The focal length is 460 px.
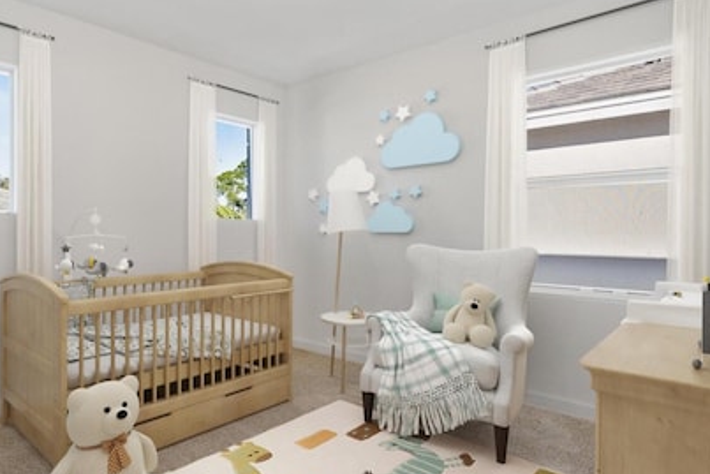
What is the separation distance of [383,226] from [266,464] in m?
2.15

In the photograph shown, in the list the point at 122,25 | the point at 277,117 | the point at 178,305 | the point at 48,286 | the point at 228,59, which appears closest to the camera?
the point at 48,286

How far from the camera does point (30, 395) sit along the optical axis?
2122 millimetres

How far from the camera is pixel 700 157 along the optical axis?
272 centimetres

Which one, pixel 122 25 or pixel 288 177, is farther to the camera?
pixel 288 177

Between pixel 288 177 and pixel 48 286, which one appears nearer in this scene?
pixel 48 286

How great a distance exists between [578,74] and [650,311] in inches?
73.1

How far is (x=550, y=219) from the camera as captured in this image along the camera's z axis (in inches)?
128

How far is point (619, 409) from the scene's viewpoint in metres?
1.28

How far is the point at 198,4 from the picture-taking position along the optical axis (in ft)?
9.08

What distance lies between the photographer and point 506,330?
9.05 ft

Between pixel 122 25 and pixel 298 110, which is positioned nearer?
pixel 122 25

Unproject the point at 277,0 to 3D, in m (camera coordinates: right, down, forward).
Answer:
(-0.50, -1.47, 2.82)

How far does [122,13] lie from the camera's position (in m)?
2.79

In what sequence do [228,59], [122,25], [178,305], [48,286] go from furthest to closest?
[228,59] > [122,25] > [178,305] > [48,286]

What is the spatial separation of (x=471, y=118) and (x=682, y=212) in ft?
4.40

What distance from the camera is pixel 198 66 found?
363 centimetres

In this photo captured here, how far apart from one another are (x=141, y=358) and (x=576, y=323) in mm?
2563

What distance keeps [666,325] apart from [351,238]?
101 inches

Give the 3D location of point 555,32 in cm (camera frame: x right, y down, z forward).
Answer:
(122, -130, 316)

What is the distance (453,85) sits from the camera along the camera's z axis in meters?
3.54

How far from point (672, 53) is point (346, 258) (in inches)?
99.5

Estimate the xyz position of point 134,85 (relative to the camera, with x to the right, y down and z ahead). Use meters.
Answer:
(-1.64, -1.12, 3.18)
